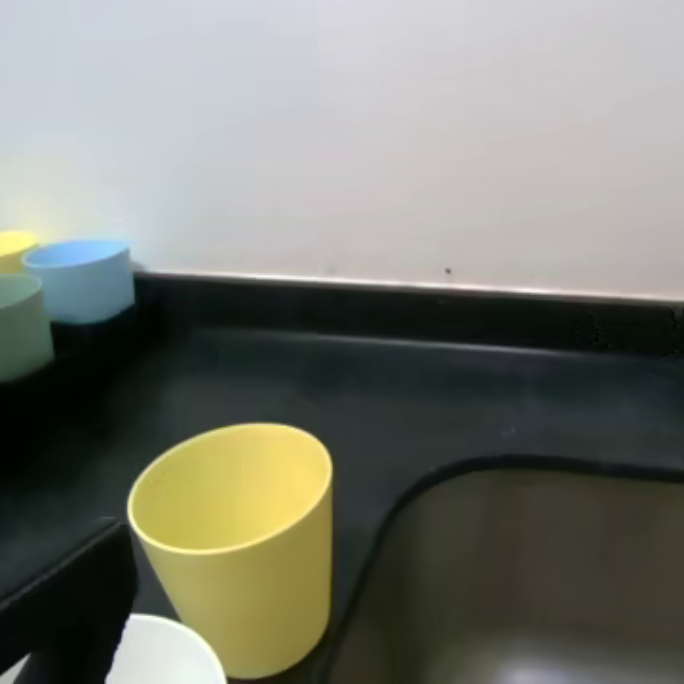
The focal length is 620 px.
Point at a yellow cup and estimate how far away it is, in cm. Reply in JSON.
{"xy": [230, 504], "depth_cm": 27.4}
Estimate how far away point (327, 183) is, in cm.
47.8
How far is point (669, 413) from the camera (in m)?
0.406
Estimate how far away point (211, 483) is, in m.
0.267
